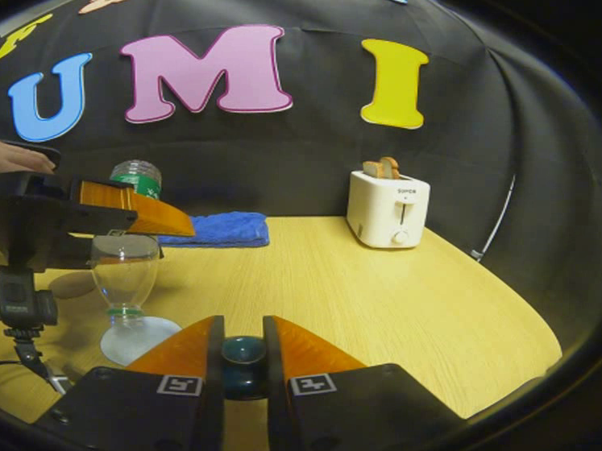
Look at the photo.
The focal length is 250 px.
Input: Nearer to camera: the point at (319,229), or the point at (217,232)?
Output: the point at (217,232)
Input: Is it the case that the point at (256,149) lies farther from the camera than the point at (212,340)? Write 1 for yes and 0 for no.
Output: 1
Input: How far is the point at (401,304) from where the picture was taken?
Output: 300 mm
Input: Tell me the distance from the viewpoint to the point at (311,240).
Output: 501 mm
